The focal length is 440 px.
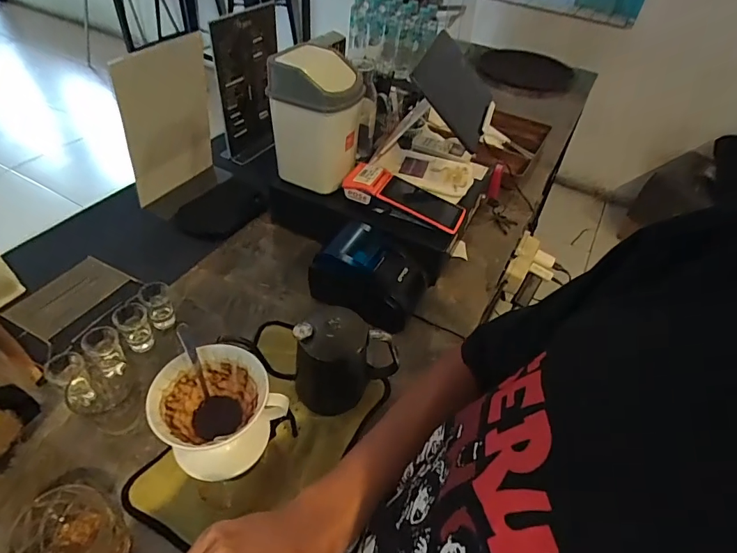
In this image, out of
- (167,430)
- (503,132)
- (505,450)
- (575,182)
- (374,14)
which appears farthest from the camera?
(575,182)

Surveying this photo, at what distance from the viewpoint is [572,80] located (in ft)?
5.523

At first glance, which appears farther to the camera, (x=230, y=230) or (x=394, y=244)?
(x=230, y=230)

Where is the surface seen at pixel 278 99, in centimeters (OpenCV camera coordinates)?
(-14.6, -28.5, 71.8)

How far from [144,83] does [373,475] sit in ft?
2.434

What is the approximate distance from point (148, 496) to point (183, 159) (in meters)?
0.670

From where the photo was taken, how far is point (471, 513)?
22.0 cm

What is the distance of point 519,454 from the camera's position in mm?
213

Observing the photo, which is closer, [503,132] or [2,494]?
[2,494]

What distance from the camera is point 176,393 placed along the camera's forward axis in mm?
462

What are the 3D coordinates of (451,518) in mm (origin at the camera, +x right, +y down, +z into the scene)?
(43, 127, 233)

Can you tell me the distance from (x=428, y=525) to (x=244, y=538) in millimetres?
132

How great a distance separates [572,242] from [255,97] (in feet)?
6.977

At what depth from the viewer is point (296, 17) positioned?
8.240 feet

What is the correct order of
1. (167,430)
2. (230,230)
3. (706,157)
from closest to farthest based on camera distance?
(167,430), (230,230), (706,157)

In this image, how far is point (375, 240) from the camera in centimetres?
77.6

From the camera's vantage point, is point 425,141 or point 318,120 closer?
point 318,120

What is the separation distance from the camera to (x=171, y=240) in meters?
0.970

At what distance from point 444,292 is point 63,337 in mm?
605

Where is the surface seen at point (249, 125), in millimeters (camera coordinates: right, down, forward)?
(-278, -353, 1041)

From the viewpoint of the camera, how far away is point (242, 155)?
3.529 feet

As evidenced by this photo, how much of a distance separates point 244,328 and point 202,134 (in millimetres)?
503

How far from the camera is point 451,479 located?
24.9 centimetres
